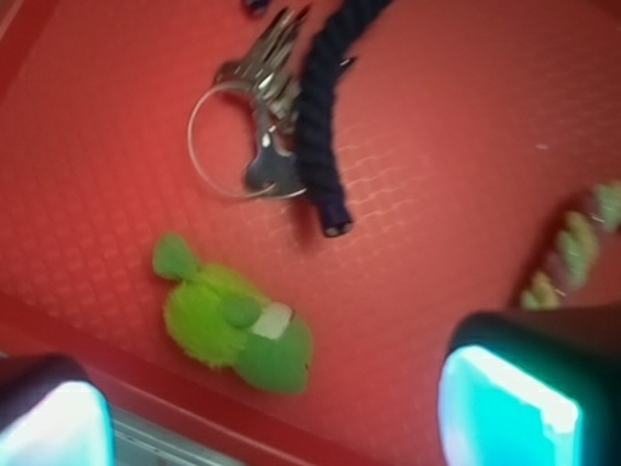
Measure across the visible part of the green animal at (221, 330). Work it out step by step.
Physical size ≈ 3.3 cm
Opposite edges: (201, 362), (252, 285)
Size in pixels = √((252 - 201)² + (362 - 285)²) = 92 px
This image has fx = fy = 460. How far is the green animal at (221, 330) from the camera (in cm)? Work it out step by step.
Distance = focal length · physical size / size in pixels = 460 · 3.3 / 92 = 16.5 cm
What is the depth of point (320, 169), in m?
0.183
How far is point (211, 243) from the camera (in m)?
0.200
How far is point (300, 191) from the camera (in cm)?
20.3
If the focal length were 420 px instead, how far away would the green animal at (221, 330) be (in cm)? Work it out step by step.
Distance = focal length · physical size / size in pixels = 420 · 3.3 / 92 = 15.1 cm
